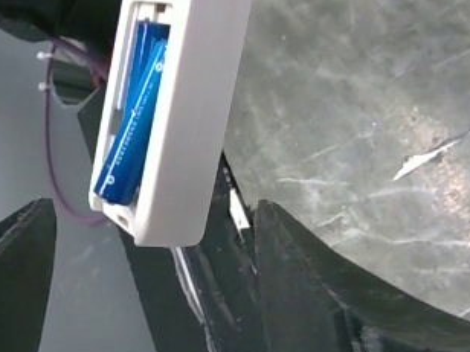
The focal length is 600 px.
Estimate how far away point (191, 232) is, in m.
0.156
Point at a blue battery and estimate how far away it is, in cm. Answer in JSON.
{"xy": [121, 174], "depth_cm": 15.8}
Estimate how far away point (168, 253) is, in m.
0.456
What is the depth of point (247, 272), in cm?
40.7
